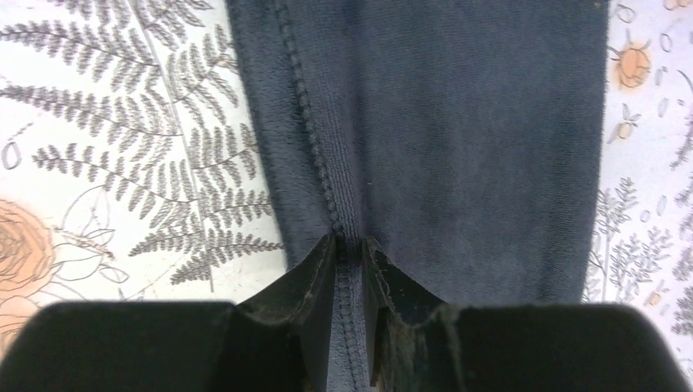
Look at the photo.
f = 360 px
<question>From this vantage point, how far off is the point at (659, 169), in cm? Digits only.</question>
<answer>19.1</answer>
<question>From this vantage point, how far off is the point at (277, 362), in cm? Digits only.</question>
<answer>5.1</answer>
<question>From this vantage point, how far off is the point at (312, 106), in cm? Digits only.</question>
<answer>13.6</answer>
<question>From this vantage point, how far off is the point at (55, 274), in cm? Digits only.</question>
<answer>13.3</answer>
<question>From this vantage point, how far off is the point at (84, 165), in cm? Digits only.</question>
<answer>12.5</answer>
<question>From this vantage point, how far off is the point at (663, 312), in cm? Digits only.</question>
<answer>22.7</answer>
